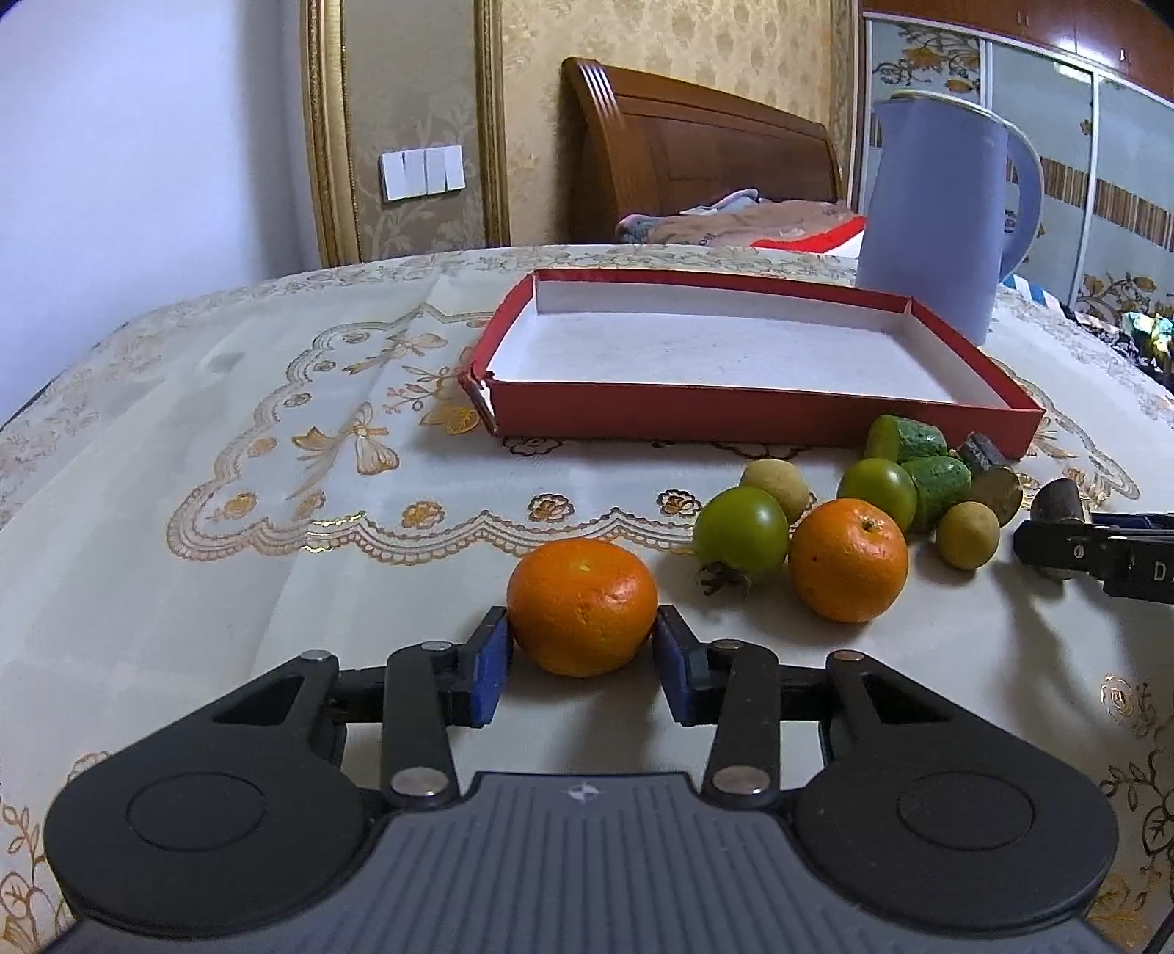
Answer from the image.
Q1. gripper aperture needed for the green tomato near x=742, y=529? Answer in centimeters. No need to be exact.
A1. roughly 3 cm

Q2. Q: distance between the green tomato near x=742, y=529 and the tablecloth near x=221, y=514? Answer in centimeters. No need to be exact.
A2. roughly 23 cm

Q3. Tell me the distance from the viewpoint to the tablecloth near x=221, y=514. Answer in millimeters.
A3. roughly 218 mm

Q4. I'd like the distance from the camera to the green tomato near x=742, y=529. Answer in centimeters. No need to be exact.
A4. roughly 18 cm

